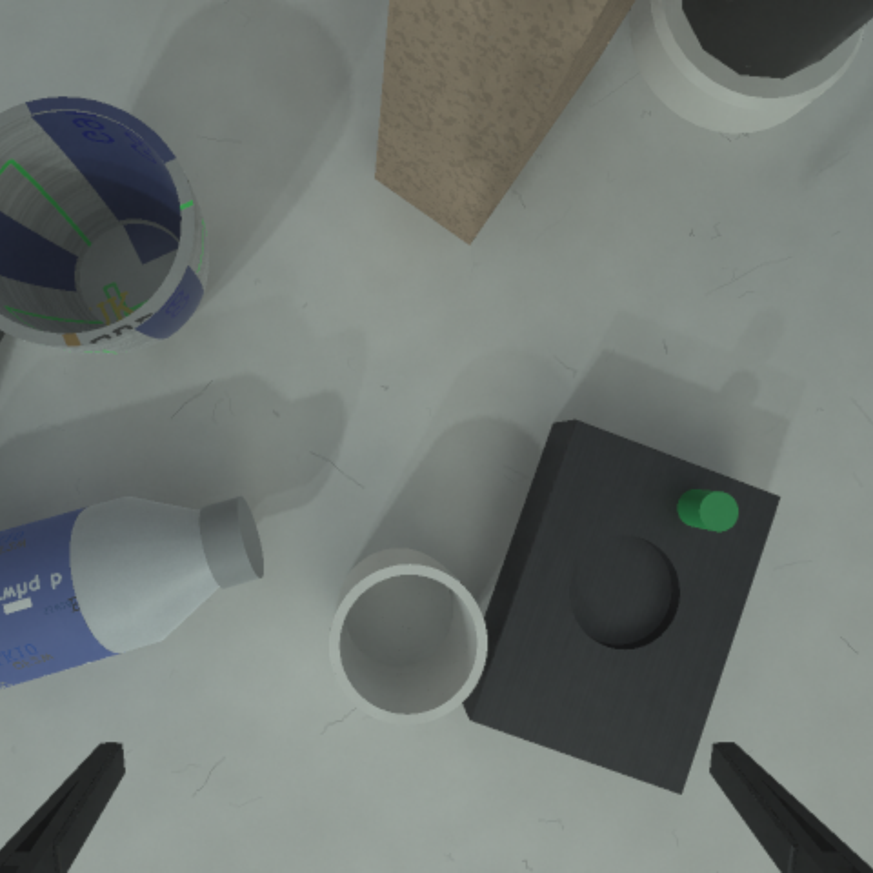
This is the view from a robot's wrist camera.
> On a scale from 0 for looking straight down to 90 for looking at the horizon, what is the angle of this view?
8 degrees
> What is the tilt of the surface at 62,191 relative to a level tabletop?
76 degrees
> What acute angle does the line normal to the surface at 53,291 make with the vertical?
72 degrees
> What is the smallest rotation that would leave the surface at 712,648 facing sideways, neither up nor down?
90 degrees
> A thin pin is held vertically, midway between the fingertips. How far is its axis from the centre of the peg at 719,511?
12 centimeters
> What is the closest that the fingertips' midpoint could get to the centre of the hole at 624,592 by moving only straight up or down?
9 centimeters
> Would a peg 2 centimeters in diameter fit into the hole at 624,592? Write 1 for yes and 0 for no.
1
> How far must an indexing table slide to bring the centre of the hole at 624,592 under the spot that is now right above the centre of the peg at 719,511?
4 centimeters
